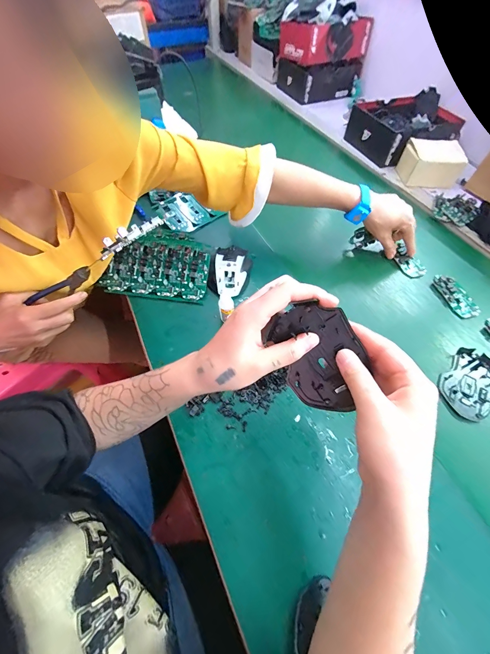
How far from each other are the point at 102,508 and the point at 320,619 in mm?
357

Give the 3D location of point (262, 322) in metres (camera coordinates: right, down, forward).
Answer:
(0.015, -0.004, 0.238)

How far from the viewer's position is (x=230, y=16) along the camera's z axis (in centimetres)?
118.2

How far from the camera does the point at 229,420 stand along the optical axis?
1.308 feet

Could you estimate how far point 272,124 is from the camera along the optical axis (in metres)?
1.122

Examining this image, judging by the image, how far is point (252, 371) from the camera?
24.4 cm

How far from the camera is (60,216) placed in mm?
436

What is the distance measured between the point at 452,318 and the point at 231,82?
128.8 cm

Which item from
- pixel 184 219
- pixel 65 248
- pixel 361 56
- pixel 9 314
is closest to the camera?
pixel 9 314

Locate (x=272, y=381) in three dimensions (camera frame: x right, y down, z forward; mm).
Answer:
(41, 82, 423)

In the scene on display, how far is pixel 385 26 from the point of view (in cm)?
95.9

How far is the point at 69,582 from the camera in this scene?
0.230 m

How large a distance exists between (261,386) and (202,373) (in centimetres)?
18.0

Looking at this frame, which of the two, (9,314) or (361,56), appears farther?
(361,56)

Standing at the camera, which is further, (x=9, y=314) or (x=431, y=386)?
(x=9, y=314)

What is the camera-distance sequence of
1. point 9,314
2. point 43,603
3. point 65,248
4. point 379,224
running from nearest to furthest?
point 43,603, point 9,314, point 65,248, point 379,224

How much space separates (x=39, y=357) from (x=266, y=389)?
57.5cm

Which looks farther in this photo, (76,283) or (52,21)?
(76,283)

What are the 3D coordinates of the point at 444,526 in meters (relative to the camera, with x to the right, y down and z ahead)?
(0.230, 0.230, 0.325)

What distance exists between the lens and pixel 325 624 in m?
0.228

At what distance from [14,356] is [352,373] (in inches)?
29.02

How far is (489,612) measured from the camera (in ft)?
0.956

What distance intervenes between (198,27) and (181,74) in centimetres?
56.1
